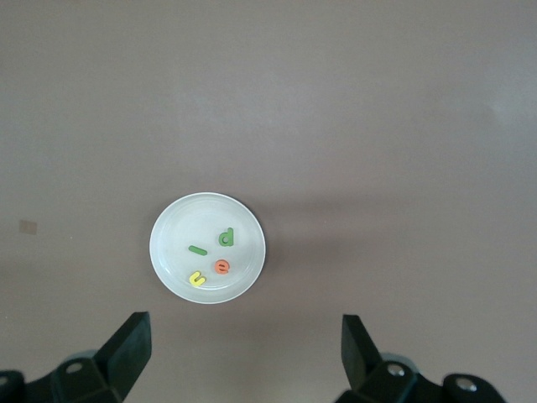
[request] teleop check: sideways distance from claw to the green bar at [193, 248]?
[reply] 122 millimetres left
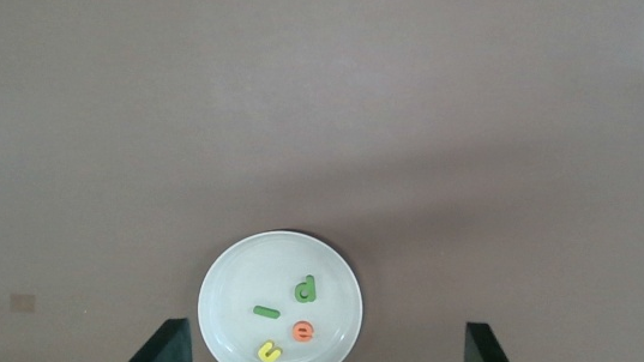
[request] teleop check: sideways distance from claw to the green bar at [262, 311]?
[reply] 111 millimetres left
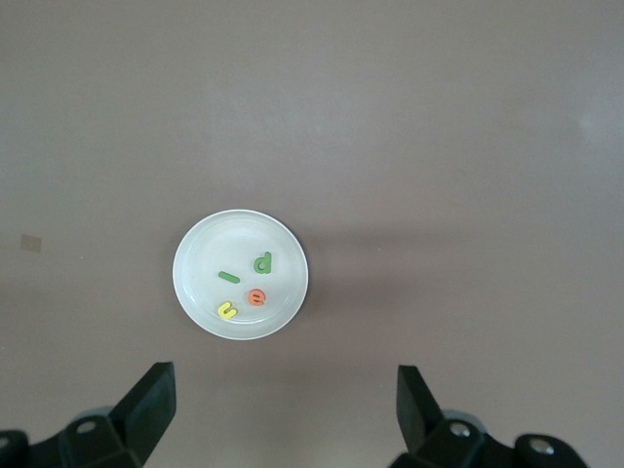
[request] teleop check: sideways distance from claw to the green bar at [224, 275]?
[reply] 121 millimetres left
